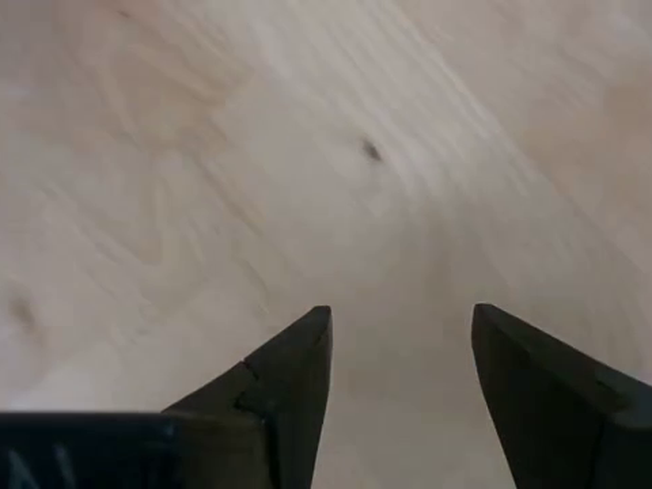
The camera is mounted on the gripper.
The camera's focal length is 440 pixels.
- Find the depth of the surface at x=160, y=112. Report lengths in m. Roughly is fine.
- 0.15 m
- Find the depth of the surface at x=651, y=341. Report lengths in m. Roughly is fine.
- 0.12 m
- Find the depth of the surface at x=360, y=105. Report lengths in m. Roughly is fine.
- 0.14 m
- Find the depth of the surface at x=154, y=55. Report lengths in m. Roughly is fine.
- 0.15 m
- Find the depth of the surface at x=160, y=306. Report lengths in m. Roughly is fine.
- 0.15 m
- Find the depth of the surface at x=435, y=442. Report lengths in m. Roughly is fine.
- 0.13 m
